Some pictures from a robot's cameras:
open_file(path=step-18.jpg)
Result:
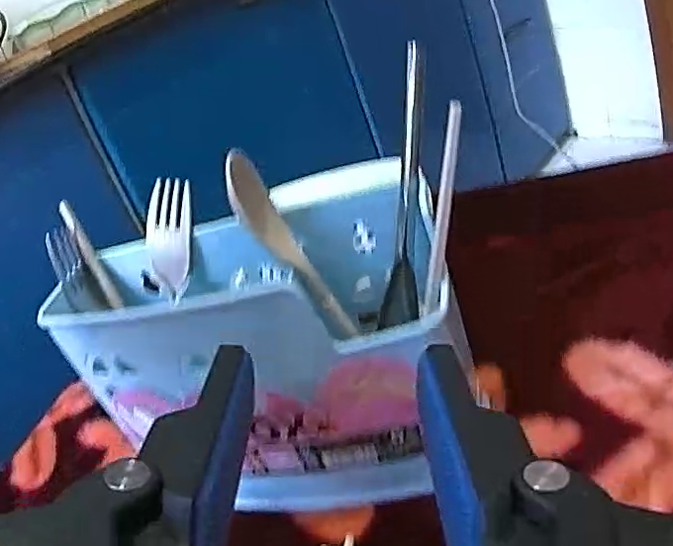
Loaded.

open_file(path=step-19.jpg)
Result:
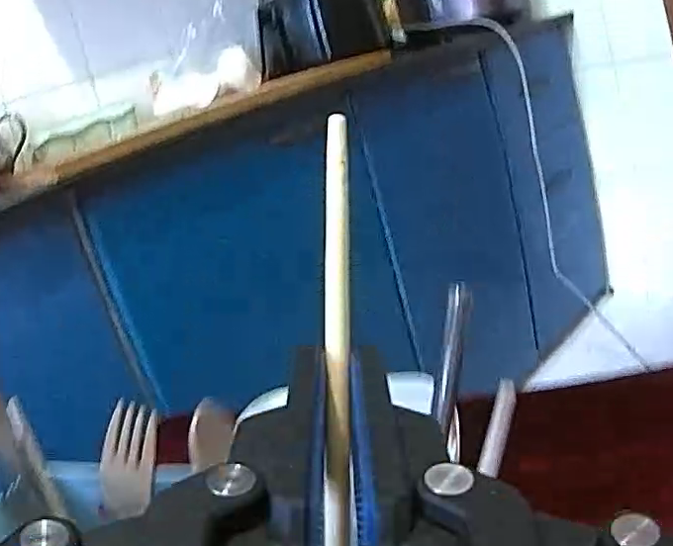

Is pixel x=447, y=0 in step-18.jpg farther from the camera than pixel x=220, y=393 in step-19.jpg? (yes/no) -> Yes
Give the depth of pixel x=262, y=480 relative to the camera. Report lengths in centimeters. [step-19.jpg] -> 8.4 cm
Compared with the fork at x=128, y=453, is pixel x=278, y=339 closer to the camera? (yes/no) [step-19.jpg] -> No
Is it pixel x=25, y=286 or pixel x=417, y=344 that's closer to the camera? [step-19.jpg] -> Pixel x=25, y=286
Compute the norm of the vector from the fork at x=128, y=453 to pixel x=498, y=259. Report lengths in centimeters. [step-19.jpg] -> 109.8 cm
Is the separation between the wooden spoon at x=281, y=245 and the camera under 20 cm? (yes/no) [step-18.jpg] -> No
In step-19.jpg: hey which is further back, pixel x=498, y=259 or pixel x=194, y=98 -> Pixel x=498, y=259
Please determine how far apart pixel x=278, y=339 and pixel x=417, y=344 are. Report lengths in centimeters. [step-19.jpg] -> 30.8 cm
